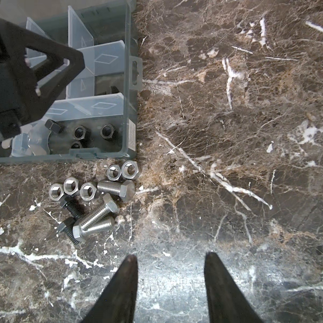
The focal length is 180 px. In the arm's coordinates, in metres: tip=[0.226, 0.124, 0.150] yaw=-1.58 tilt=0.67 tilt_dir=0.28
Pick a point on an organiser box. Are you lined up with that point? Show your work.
Organiser box: at (132, 92)
Going straight down, the gripper lands at: (194, 221)
Error right in the picture ≈ -0.074 m
Error up in the picture ≈ 0.156 m
Picture right, in the arm's axes = (cos(yaw), sin(yaw)) = (cos(-1.58), sin(-1.58)) = (-0.009, -1.000)
Picture up, in the arm's axes = (-sin(yaw), cos(yaw)) = (1.000, -0.009)
Move = error right × picture right + error up × picture up = -0.074 × (-0.009, -1.000) + 0.156 × (1.000, -0.009) = (0.157, 0.073) m
Goal = tip + move = (0.226, 0.124) + (0.157, 0.073) = (0.383, 0.197) m
Distance to move = √(0.157² + 0.073²) = 0.173 m
Lined up (within 0.02 m)? 0.173 ≥ 0.02, so no
